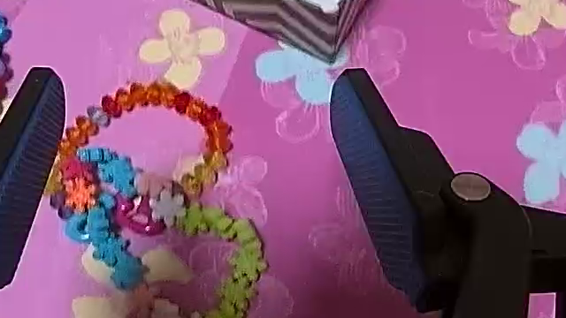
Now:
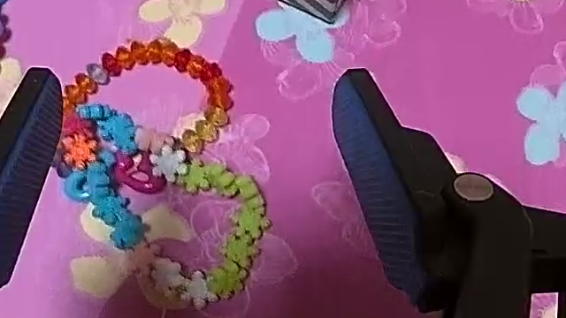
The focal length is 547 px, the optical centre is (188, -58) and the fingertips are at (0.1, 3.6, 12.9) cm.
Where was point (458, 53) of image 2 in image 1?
[458, 91]
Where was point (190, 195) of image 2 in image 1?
[188, 237]
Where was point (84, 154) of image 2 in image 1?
[84, 198]
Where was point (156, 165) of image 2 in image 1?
[156, 209]
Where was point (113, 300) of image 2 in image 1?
out of view
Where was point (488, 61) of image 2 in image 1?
[489, 99]
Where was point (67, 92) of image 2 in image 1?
[68, 131]
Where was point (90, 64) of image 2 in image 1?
[90, 106]
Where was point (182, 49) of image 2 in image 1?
[182, 91]
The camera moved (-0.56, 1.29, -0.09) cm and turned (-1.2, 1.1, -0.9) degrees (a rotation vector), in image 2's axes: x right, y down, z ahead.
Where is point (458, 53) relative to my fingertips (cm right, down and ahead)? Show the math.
Match in image 1: (458, 91)
Lens distortion: too large to triangulate
Depth: about 20.2 cm
Right of the camera: about 11.1 cm
Down from the camera: about 4.5 cm
From the fingertips = (right, down, depth) - fingertips = (11.1, 4.5, 20.2) - (0.1, 3.6, 12.9) = (11.0, 0.9, 7.3) cm
Between the fingers? no
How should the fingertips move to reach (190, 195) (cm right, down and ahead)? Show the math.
Match in image 1: (188, 237)
Lens distortion: too large to triangulate
Depth: about 18.2 cm
Right of the camera: about 0.1 cm
Down from the camera: about 9.1 cm
From the fingertips = (right, down, depth) - fingertips = (0.1, 9.1, 18.2) - (0.1, 3.6, 12.9) = (0.0, 5.5, 5.3) cm
Between the fingers? no
